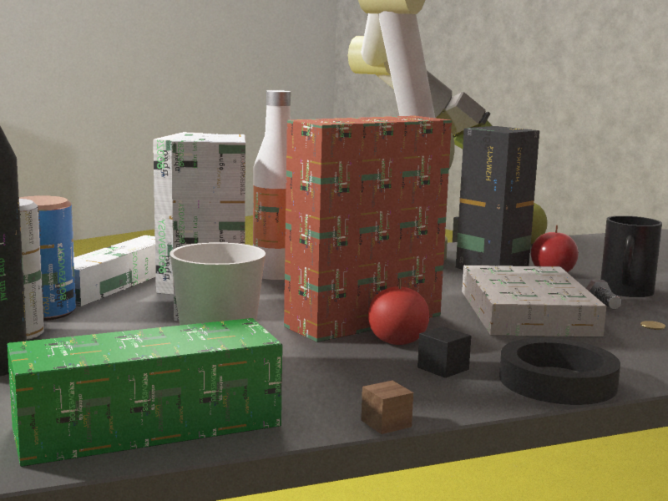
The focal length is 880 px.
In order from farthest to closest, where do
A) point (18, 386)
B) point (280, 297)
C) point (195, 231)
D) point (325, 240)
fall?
point (280, 297) → point (195, 231) → point (325, 240) → point (18, 386)

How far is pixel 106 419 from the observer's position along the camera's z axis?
0.624 meters

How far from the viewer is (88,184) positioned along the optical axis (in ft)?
13.460

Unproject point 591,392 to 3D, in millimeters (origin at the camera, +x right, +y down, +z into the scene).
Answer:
(216, 119, 741)

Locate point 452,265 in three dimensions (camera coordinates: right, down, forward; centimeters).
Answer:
(16.1, 2.1, 120.1)

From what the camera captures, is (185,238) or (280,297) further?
(280,297)

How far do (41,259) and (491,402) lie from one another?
475mm

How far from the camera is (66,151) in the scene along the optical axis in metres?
3.997

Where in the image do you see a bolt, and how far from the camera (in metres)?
(604,293), 1.018 metres

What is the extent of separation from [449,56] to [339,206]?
12.241 feet

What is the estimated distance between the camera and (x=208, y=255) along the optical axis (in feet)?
2.676

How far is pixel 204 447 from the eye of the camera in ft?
2.116

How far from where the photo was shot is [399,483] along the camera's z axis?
191.2 centimetres

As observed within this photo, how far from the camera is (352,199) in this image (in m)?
0.868

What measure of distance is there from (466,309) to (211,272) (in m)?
0.367

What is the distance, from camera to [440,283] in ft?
3.168

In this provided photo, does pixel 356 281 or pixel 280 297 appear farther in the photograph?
pixel 280 297

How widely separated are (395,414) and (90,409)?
0.226 metres
